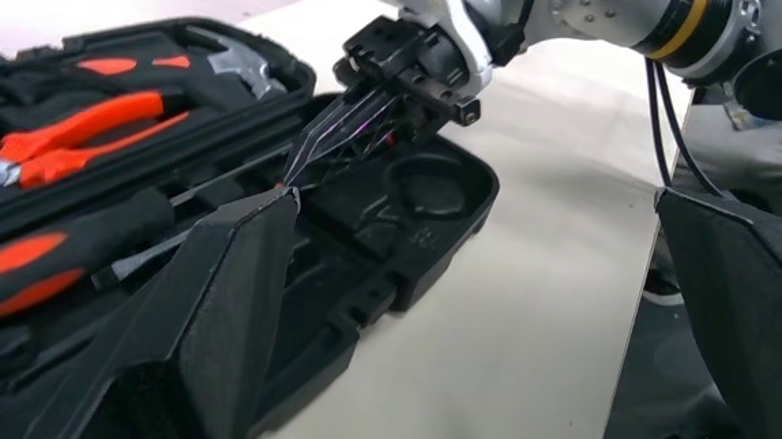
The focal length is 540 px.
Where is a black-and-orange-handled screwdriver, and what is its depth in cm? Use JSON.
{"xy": [41, 265], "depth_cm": 20.0}
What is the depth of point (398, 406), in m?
0.211
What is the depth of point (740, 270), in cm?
7.7
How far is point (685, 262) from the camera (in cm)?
9.3
